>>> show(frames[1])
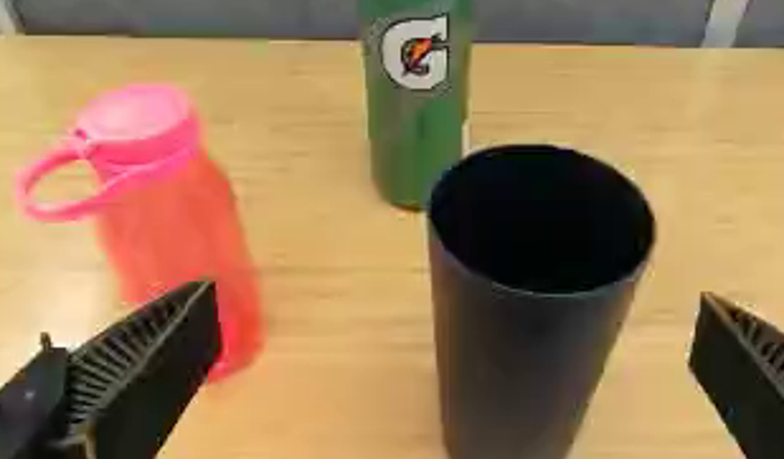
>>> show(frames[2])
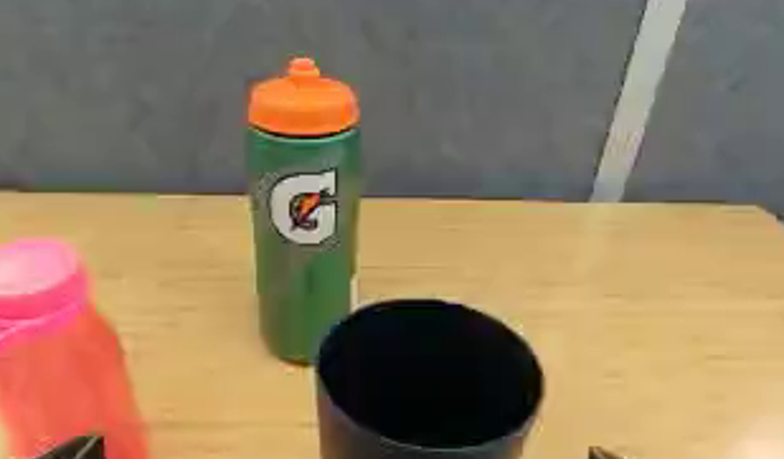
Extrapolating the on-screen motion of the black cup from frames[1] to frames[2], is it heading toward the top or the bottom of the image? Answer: The bottom
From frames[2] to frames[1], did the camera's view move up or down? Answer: Down
